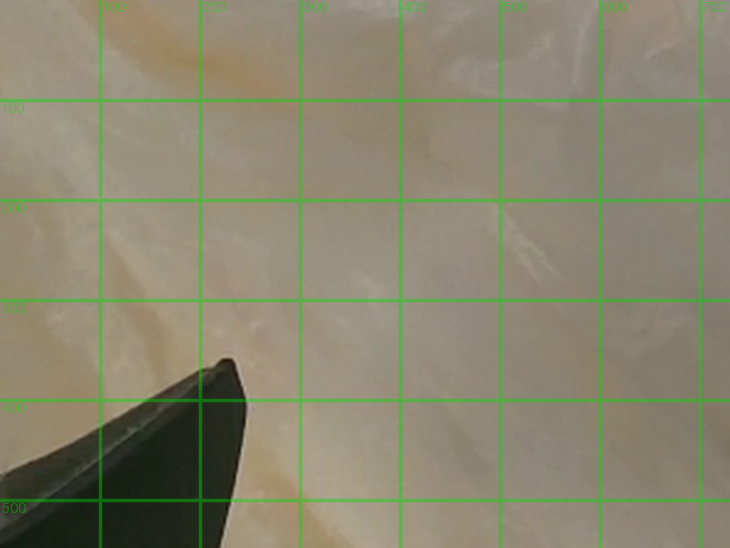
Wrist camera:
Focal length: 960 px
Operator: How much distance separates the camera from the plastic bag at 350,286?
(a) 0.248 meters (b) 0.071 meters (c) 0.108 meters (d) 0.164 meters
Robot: (a)
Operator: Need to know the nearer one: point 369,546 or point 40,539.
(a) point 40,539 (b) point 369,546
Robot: (a)
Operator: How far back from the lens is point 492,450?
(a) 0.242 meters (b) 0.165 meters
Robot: (a)
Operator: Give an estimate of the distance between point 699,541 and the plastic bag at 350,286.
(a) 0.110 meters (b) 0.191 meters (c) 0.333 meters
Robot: (a)
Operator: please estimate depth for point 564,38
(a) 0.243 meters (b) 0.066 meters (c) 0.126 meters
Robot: (a)
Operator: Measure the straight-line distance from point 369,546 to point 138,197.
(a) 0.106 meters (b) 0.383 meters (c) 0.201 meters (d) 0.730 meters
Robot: (a)
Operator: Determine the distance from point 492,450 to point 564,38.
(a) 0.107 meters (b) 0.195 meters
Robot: (a)
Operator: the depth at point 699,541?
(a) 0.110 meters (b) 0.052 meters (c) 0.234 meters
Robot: (c)
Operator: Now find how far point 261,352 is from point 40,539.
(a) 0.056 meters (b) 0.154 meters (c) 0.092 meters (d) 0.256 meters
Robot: (b)
